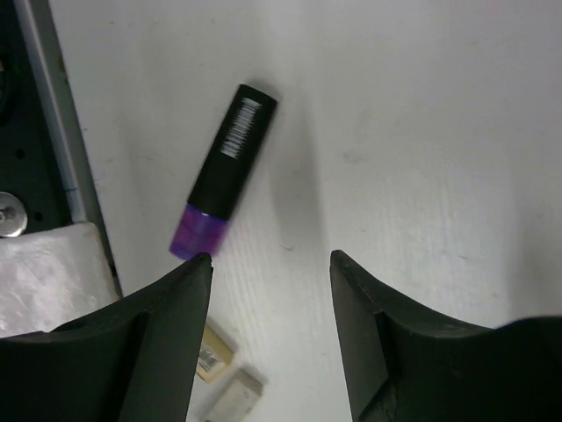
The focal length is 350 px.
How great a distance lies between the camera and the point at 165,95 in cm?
20.2

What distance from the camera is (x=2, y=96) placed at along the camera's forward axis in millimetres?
196

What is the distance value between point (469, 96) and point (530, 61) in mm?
33

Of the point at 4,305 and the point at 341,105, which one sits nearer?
the point at 341,105

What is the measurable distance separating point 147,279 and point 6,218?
0.098 metres

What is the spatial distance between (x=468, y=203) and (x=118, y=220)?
21.0 cm

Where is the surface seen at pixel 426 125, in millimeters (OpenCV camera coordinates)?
(77, -47, 186)

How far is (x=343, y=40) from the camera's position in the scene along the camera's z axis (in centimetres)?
18.4

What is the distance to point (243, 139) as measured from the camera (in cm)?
18.8

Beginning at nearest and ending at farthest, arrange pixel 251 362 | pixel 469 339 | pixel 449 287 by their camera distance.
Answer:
pixel 469 339
pixel 449 287
pixel 251 362

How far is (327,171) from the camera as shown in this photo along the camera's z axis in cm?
19.7

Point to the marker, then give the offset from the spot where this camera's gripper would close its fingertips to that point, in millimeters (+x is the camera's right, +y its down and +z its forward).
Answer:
(224,170), offset (-27, -42, 42)

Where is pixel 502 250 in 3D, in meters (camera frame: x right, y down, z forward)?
(0.123, 0.020, 0.192)

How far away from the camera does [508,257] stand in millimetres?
192

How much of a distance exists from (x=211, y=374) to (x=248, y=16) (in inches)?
8.35

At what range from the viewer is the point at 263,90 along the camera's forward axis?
19.4 cm

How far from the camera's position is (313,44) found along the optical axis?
0.612 feet

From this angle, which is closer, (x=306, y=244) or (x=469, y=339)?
(x=469, y=339)
